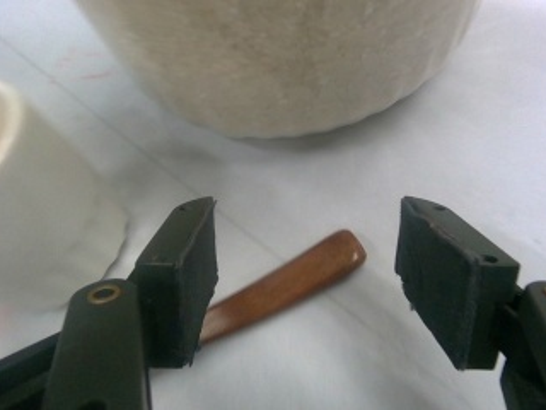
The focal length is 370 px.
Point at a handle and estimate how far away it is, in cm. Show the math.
Location: (333, 258)
Endpoints: (269, 274), (288, 306)
Span in the image = sqrt((288 - 269)^2 + (306 - 274)^2) = 37 px
Real span: about 1.4 cm
Depth = focal length * real span / span in the image = 370 * 1.4 / 37 = 14.0 cm
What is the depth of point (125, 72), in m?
0.23
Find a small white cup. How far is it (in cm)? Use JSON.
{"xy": [19, 217], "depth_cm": 11.0}
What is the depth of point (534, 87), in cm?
16.0
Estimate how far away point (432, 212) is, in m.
0.09
